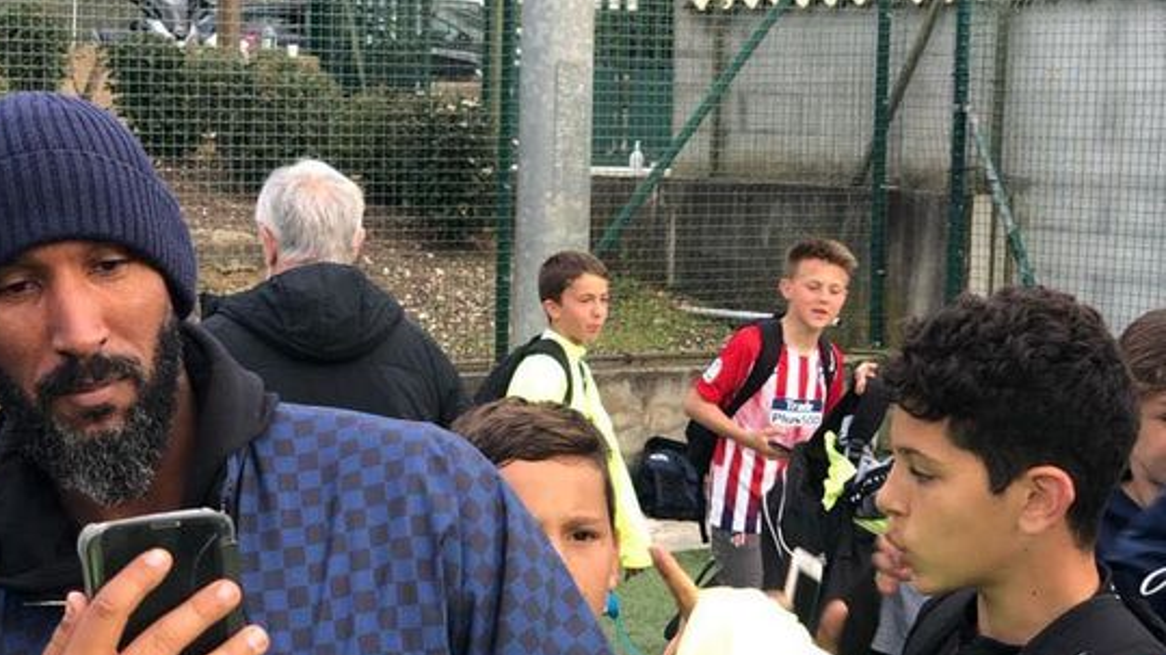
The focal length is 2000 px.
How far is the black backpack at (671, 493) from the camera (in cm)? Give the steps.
Edge pixels: (651, 437), (702, 538)
True span ≈ 43.9 cm
Apparent span = √((702 − 651)² + (538 − 437)²) = 113 px
Depth = focal length × true span ÷ apparent span = 2000 × 43.9 ÷ 113 = 777.0 cm
